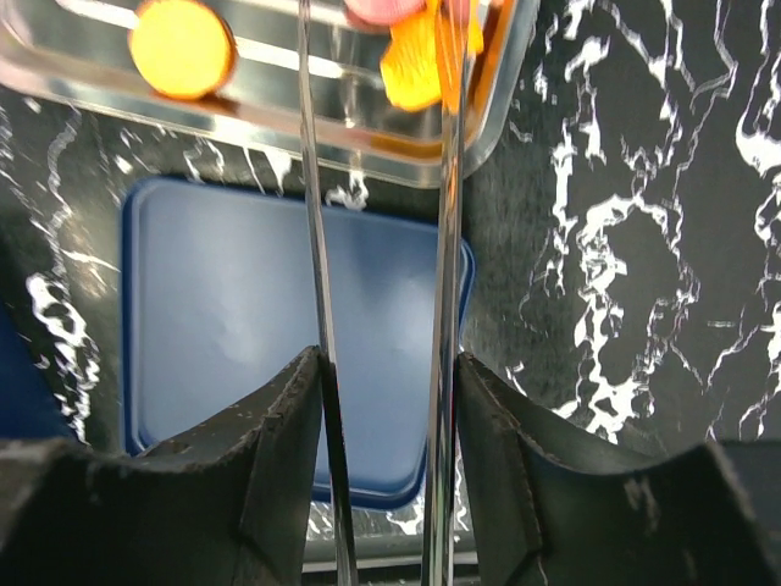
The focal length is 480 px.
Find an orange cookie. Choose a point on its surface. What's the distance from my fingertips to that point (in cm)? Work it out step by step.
Where the fingertips would meet: at (389, 360), depth ≈ 14.9 cm
Orange cookie: at (183, 45), depth ≈ 21.5 cm
Ahead = object depth - fingertip depth = 21.5 - 14.9 = 6.6 cm
Right of the fingertips ≈ -9.4 cm
Down from the fingertips ≈ -13.4 cm
Total distance = sqrt(ahead^2 + right^2 + down^2) = sqrt(6.6^2 + (-9.4)^2 + (-13.4)^2) = 17.6 cm
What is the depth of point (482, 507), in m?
0.103
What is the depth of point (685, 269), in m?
0.261
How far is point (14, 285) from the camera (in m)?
0.265
